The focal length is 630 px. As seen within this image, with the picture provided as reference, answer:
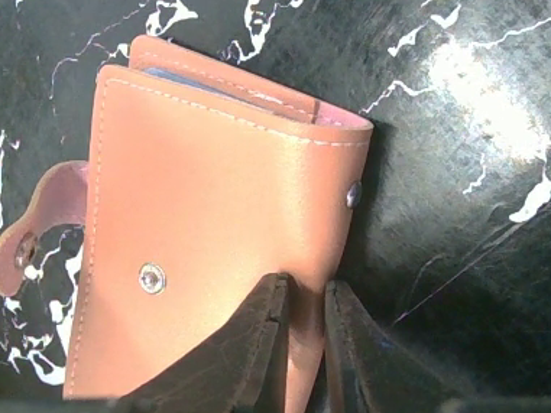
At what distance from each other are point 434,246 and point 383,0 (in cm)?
5.5

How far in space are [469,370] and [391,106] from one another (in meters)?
0.061

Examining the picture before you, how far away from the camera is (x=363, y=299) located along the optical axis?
149 millimetres

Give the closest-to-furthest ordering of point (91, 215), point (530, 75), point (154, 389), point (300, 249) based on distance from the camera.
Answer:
1. point (154, 389)
2. point (530, 75)
3. point (300, 249)
4. point (91, 215)

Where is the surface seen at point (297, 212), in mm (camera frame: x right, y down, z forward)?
(5, 1, 138)

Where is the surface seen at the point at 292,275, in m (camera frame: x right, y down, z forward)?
(0.004, 0.016, 0.144)

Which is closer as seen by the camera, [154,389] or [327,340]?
[154,389]

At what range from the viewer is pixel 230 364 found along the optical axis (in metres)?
0.091

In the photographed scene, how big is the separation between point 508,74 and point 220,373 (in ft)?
0.266

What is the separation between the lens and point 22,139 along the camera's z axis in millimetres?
214

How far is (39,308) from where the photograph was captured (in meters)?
0.225

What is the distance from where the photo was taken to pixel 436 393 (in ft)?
0.259

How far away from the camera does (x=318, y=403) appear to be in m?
0.162

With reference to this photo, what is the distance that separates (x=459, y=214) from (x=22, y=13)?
152 millimetres

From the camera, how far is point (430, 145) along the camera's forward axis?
0.438ft

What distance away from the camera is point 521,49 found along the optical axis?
120 millimetres

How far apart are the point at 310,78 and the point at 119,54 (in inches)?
2.53

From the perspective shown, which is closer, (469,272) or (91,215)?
(469,272)

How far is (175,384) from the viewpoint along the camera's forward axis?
0.272 ft

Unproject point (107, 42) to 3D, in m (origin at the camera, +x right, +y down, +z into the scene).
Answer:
(-0.048, -0.047, 0.184)

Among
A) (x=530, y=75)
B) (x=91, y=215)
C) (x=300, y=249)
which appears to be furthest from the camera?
(x=91, y=215)

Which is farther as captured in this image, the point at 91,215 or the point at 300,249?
the point at 91,215

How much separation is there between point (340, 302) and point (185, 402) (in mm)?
52
